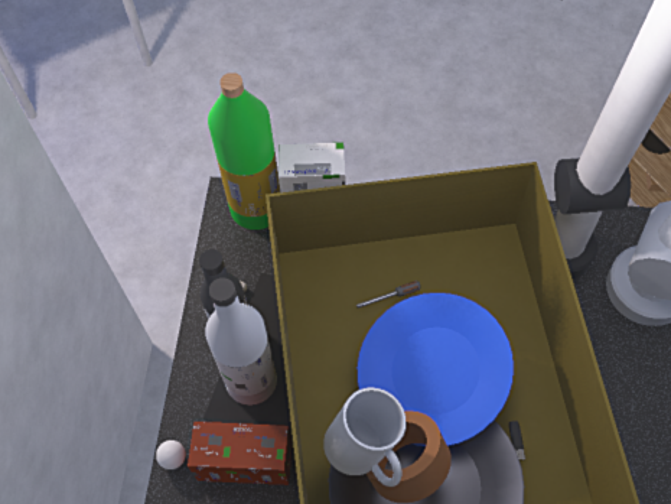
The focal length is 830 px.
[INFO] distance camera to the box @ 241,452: 109.9 centimeters
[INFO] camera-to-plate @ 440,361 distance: 118.8 centimeters
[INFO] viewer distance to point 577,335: 110.5 centimeters
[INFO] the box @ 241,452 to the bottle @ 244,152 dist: 41.6 centimeters
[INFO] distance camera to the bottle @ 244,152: 118.1 centimeters
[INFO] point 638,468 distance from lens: 115.4 centimeters
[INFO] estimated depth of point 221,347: 104.7 centimeters
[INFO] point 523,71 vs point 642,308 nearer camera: point 642,308
